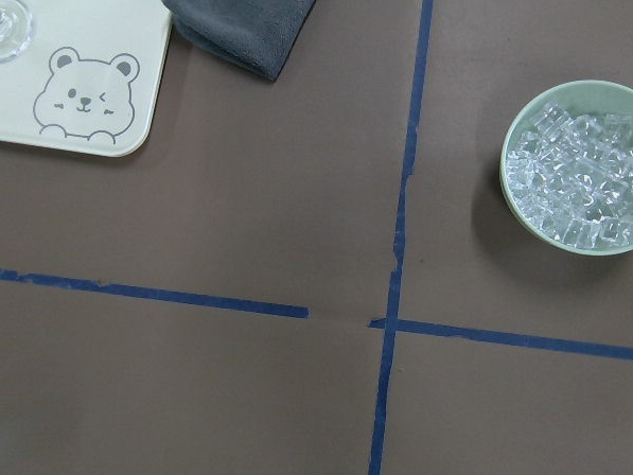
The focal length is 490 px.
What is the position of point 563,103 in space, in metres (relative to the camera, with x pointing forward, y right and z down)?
(0.387, 0.197, -0.107)

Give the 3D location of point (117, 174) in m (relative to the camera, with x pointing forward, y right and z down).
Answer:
(0.464, -0.188, -0.059)

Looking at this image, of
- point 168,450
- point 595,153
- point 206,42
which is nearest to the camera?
point 595,153

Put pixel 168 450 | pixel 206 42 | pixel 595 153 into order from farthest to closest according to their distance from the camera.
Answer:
pixel 206 42, pixel 168 450, pixel 595 153

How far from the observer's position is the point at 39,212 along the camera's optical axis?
1.531 ft

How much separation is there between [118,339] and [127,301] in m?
0.035

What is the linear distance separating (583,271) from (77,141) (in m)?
0.473

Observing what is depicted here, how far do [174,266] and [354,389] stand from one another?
19.4 centimetres

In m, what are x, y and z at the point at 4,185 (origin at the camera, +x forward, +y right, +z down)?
(0.473, -0.300, -0.050)

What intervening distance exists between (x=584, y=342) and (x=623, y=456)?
0.309 ft

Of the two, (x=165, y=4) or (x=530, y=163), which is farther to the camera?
(x=165, y=4)

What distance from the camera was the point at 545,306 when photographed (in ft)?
1.357

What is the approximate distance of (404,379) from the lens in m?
0.418

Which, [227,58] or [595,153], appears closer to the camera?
[595,153]

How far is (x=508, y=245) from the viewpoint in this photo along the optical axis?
42.2 centimetres

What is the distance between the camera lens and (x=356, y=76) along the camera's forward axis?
453mm

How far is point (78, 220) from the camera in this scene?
1.516 ft

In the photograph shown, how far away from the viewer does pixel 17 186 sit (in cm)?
47.2

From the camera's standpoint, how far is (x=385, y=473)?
0.410 metres

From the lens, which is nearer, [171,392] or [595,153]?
[595,153]

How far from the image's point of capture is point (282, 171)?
0.449 metres

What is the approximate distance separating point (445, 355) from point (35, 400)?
36.8 centimetres

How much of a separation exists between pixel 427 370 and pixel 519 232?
14.3 cm
